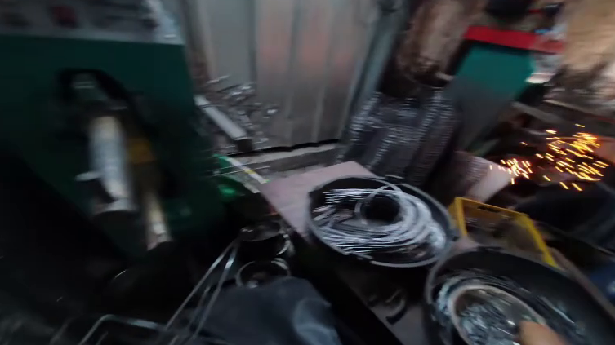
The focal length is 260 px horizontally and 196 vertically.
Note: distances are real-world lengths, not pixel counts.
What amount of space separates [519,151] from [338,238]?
5.627 feet

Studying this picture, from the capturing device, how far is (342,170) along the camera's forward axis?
947 millimetres

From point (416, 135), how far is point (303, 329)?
1186 millimetres

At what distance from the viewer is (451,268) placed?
1.941 feet

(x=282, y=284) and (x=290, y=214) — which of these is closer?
(x=282, y=284)

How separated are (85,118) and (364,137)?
108.0cm

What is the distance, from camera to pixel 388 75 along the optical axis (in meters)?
1.60

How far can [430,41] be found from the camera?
5.805 feet

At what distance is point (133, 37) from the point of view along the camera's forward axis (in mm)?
482

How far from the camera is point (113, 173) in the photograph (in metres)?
0.35

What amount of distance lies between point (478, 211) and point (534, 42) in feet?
3.77

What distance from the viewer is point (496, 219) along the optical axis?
1.46 metres

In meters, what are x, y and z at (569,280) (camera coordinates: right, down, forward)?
(0.608, 0.333, 0.545)

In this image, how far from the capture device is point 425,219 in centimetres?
61.2

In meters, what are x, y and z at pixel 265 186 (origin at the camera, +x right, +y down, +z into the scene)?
(-0.141, 0.066, 0.892)

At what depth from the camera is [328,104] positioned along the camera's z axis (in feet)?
5.13

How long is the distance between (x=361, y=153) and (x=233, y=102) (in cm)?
77.2

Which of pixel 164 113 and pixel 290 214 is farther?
pixel 290 214

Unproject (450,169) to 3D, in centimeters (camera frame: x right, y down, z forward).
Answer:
(88.6, -1.9, 155.6)

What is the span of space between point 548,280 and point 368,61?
4.842 ft
